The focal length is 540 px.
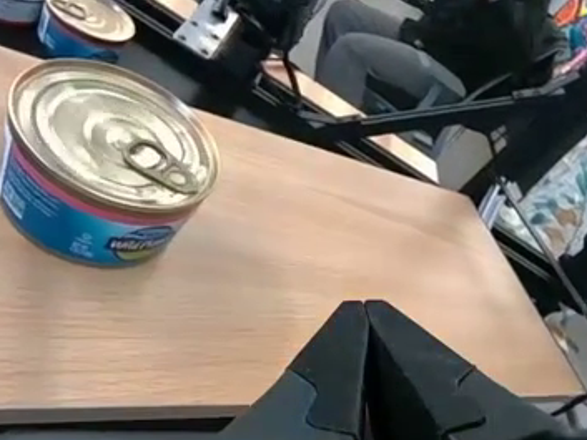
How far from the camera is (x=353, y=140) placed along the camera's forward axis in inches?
28.14

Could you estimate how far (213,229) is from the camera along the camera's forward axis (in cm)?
28.2

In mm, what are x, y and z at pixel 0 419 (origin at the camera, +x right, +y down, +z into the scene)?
(-93, 63, 173)

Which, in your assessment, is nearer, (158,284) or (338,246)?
(158,284)

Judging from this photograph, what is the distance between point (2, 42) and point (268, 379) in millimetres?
451

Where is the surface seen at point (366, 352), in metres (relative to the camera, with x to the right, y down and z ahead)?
(0.011, 0.020, 0.080)

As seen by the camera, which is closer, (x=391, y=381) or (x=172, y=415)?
(x=391, y=381)

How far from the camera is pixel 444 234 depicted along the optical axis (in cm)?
41.3

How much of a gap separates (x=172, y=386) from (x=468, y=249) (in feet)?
0.921

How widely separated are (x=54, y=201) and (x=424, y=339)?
0.542 ft

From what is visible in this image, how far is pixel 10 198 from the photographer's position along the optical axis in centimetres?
21.4

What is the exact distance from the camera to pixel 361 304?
3.96 inches

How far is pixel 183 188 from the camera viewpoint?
0.225 m

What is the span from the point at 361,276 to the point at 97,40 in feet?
1.229

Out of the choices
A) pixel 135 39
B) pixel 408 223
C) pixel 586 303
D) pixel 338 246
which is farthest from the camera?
pixel 586 303

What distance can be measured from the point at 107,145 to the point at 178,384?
99mm

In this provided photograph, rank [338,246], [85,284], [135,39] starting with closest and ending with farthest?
[85,284], [338,246], [135,39]

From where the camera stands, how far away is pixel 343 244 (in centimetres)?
33.4

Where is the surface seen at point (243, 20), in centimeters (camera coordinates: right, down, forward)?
(-5.8, -23.6, 64.7)

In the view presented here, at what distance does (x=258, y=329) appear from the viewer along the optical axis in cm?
25.2

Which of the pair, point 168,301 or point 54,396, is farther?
point 168,301

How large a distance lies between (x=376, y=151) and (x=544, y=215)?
104.68 inches

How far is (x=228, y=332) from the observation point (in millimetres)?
241
